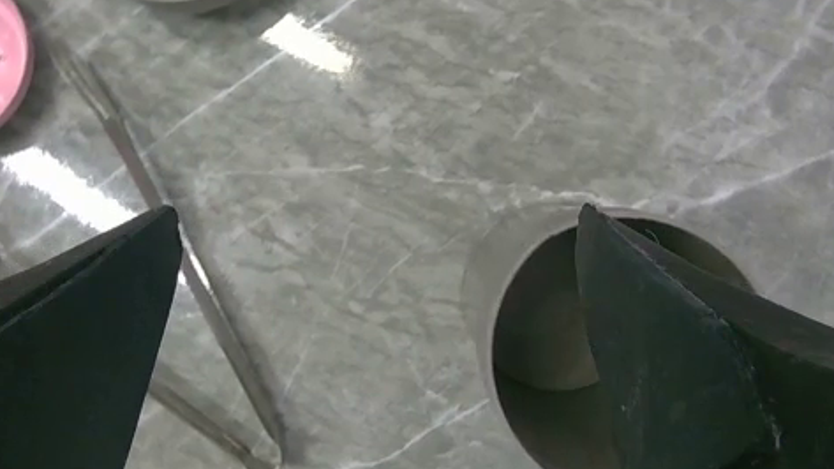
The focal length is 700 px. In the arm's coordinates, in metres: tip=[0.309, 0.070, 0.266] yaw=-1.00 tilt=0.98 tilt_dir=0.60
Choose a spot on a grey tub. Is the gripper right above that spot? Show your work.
Grey tub: at (579, 374)
Spot straight below the gripper: (415, 214)
Offset right in the image ≈ 0.092 m
Offset up in the image ≈ -0.090 m
Image right, in the arm's axes = (cos(yaw), sin(yaw)) = (cos(-1.00), sin(-1.00)) = (0.540, -0.841)
Image up, in the arm's axes = (-sin(yaw), cos(yaw)) = (0.841, 0.540)
Move = offset right × image right + offset up × image up = 0.092 × (0.540, -0.841) + (-0.090) × (0.841, 0.540) = (-0.026, -0.126) m
Goal = tip + move = (0.309, 0.070) + (-0.026, -0.126) = (0.283, -0.056) m
Distance to move = √((-0.026)² + (-0.126)²) = 0.129 m
Lined up (within 0.02 m)? 0.129 ≥ 0.02, so no
